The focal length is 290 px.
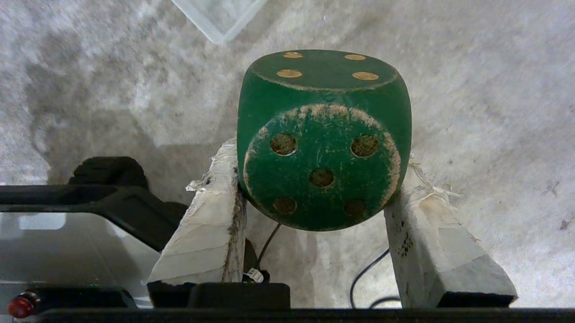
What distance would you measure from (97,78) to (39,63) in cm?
10.5

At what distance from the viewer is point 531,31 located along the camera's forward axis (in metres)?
0.458

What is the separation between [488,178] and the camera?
53.0 centimetres

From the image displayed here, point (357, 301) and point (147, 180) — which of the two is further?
point (357, 301)

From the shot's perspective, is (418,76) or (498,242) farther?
(498,242)

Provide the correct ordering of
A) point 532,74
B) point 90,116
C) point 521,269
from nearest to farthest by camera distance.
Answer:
point 532,74
point 90,116
point 521,269

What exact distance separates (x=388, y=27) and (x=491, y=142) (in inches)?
10.91

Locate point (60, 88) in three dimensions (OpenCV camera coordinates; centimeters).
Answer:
(-41.0, -13.7, 51.8)

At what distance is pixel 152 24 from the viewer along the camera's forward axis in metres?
0.481

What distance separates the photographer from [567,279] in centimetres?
59.5

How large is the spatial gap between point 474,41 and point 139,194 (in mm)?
555

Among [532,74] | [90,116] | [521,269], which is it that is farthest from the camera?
[521,269]

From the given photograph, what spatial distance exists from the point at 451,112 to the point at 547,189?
0.827 ft

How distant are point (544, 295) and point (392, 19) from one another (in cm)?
65.4

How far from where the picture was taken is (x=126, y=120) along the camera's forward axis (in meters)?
0.529

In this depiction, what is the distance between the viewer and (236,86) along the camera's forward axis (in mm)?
502

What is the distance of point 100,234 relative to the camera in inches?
11.90

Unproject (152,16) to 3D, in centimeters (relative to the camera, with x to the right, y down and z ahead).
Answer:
(-22.4, -24.6, 47.7)

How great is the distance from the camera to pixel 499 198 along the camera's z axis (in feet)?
1.784

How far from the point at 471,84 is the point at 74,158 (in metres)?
0.736

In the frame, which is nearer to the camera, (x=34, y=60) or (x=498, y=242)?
(x=34, y=60)

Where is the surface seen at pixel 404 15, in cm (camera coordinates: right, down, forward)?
(18.8, -23.9, 45.9)

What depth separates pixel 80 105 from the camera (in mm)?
525
